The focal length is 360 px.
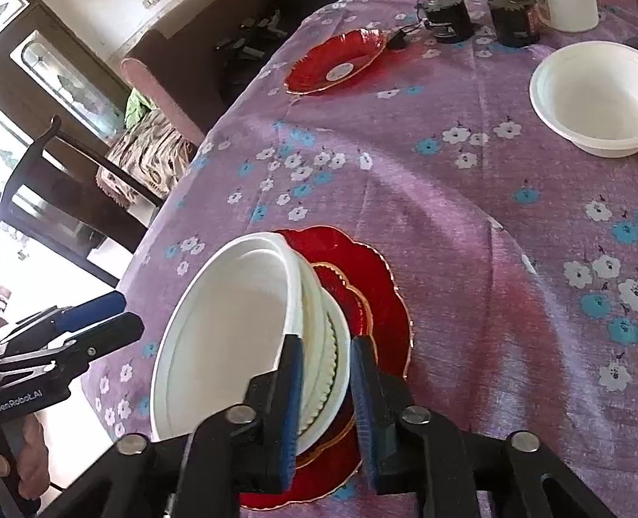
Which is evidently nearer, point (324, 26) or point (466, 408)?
point (466, 408)

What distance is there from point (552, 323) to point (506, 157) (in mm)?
154

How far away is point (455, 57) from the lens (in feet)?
1.193

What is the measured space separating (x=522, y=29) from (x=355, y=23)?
350 mm

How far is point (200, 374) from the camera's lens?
207mm

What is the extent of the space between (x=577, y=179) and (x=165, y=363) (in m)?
0.330

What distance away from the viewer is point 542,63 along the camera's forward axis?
237mm

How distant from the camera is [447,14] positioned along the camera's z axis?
0.354 meters

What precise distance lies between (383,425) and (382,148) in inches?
12.13

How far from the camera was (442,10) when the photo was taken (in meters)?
0.350

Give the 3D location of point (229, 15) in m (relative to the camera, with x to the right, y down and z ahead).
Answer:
(-0.412, -1.112, 1.327)

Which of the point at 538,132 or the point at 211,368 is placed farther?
the point at 538,132

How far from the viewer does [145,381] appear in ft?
1.123

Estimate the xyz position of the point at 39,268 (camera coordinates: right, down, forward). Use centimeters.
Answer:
(-306.7, 12.0, 305.6)

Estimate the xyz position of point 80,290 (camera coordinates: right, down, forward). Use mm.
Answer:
(-1870, 256, 2355)

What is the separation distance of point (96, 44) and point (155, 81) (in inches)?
88.39

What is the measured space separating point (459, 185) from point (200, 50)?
1436mm

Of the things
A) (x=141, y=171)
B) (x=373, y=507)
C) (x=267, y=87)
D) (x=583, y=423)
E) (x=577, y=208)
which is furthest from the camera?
(x=141, y=171)

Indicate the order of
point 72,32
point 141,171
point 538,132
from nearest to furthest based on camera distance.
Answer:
point 538,132 < point 141,171 < point 72,32

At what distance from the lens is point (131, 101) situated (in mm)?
2440

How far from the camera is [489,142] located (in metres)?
0.282

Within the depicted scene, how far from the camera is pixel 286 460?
0.224 feet

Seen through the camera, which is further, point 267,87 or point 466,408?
point 267,87
